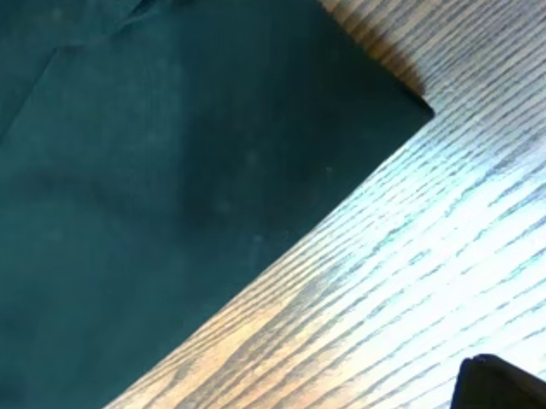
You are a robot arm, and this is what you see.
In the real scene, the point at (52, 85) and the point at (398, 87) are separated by 12.8 cm, point to point.
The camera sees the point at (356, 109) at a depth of 20.2 cm.
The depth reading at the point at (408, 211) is 22.1 cm.
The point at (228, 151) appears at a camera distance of 21.5 cm.
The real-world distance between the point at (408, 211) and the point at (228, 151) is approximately 7.1 cm.
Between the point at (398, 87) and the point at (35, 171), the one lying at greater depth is the point at (35, 171).
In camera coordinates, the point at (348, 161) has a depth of 21.3 cm.
